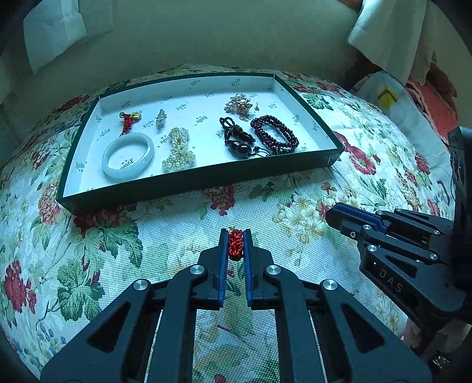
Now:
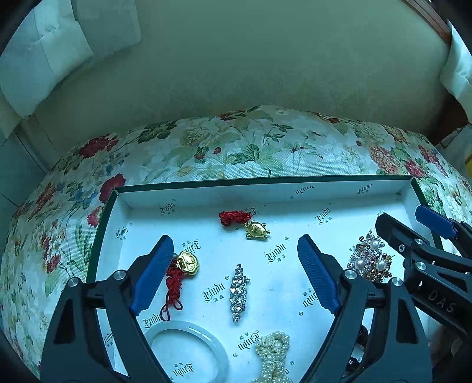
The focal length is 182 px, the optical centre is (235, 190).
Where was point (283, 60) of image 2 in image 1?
[200, 36]
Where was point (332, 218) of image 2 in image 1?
[214, 95]
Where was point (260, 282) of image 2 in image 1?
[172, 117]
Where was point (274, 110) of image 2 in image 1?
[192, 65]
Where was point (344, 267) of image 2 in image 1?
[222, 110]
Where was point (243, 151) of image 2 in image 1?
hidden
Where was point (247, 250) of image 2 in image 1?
[166, 108]
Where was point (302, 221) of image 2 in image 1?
[197, 97]
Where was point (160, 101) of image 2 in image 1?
[119, 69]
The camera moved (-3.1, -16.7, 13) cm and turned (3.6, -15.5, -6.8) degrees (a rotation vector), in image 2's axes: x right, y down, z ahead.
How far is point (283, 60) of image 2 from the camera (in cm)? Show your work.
In image 1: (200, 36)
Lens distortion: too large to triangulate
Estimated depth ≈ 25.9 cm
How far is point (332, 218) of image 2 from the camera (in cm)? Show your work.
In image 1: (214, 95)
Lens distortion: too large to triangulate
Estimated depth ≈ 15.3 cm
